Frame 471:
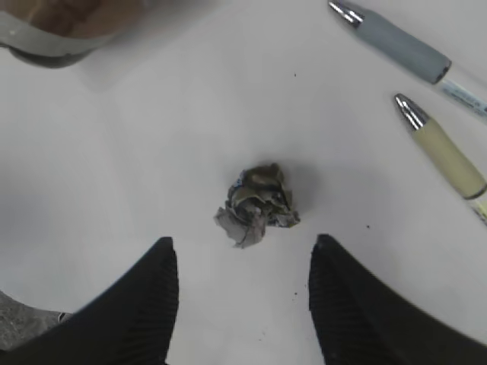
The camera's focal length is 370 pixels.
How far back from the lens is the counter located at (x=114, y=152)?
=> Approx. 0.193 meters.
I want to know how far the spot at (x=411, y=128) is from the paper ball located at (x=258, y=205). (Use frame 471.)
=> Approx. 0.074 meters.
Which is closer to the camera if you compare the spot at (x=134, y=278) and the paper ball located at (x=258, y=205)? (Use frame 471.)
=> The spot at (x=134, y=278).
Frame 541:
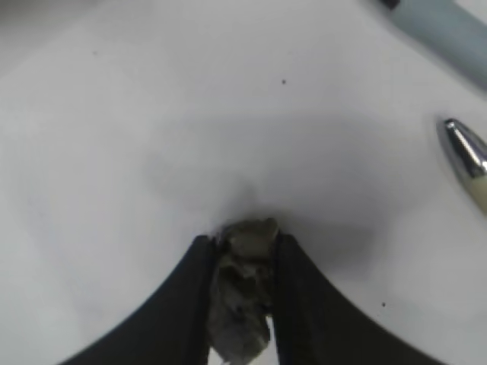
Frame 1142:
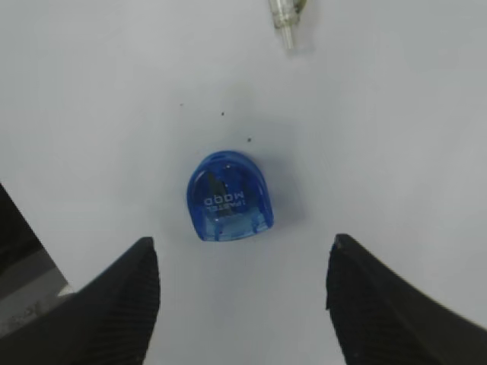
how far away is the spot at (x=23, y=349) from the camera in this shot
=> Approx. 0.063 meters.
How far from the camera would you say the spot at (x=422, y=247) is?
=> Approx. 0.186 meters.
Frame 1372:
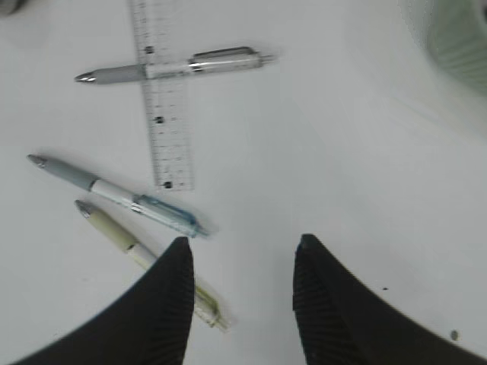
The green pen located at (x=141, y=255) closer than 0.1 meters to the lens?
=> No.
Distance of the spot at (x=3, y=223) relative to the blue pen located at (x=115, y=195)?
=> Approx. 0.099 meters.
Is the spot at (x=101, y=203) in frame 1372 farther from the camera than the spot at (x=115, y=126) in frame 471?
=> Yes.
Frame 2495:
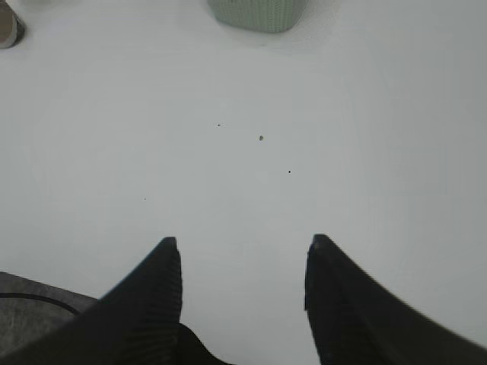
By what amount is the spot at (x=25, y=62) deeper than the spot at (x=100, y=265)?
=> Approx. 0.116 meters.
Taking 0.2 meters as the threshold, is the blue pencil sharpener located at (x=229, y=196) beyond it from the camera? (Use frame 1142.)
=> No.
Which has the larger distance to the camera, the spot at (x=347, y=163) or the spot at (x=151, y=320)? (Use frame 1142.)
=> The spot at (x=347, y=163).
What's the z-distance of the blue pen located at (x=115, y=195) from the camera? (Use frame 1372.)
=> Approx. 0.281 meters.
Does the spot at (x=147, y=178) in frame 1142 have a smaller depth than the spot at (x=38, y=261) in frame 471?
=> Yes.
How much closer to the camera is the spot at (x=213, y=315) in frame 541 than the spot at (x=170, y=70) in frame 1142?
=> 0.070 meters.
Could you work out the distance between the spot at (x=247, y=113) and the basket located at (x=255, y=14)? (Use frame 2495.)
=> Approx. 0.132 meters.
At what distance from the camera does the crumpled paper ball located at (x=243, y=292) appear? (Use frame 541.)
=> Approx. 0.102 meters.
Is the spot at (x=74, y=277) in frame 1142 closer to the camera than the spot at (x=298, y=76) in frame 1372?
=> Yes.
